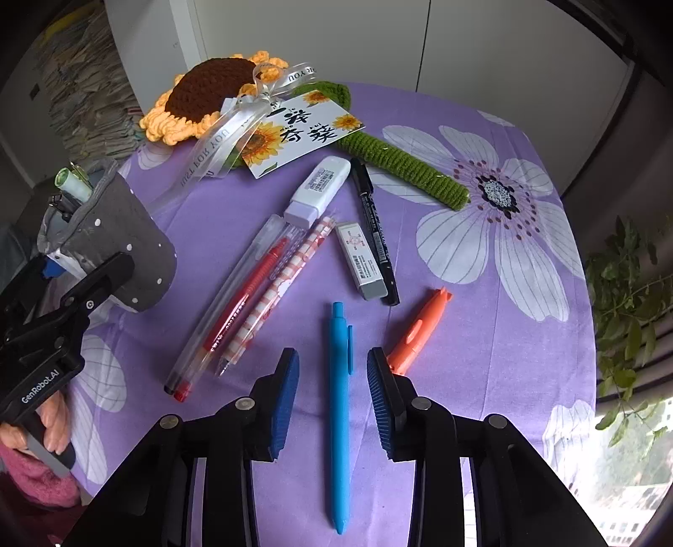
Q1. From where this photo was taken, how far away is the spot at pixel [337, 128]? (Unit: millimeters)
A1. Approximately 201 mm.

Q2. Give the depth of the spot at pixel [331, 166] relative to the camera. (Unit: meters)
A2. Close to 0.192 m.

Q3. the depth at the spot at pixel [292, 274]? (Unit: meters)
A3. About 0.164 m.

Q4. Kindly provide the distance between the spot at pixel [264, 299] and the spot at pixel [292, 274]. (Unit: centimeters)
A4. About 2.4 cm, straight-line.

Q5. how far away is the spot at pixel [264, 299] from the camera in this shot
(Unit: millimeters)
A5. That's 155 mm.

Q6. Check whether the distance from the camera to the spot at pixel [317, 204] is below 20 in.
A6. yes

